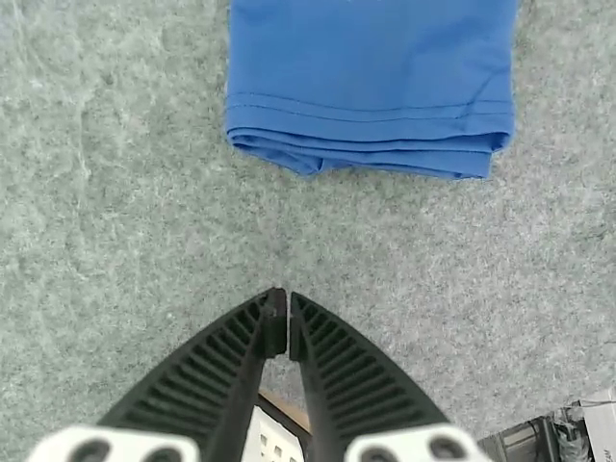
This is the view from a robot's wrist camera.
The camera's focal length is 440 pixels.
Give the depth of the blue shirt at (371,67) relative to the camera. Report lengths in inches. 8.3 inches.
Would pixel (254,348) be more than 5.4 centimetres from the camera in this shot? Yes.
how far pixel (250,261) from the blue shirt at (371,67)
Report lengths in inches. 4.7 inches.
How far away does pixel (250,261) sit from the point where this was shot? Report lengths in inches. 9.6 inches.
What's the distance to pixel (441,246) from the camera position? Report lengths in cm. 25.5 centimetres.
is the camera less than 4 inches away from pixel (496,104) No.
